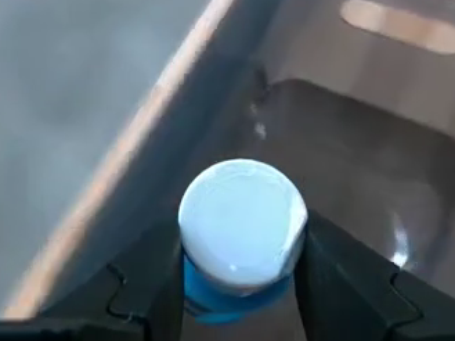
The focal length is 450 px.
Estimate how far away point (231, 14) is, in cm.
27.7
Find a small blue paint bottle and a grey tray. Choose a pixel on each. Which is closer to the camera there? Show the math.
Small blue paint bottle: at (239, 240), depth ≈ 8.9 cm
Grey tray: at (444, 115), depth ≈ 24.8 cm
Depths: 8.9 < 24.8
Closer: small blue paint bottle
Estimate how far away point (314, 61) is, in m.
0.276
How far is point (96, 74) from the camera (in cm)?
136.2
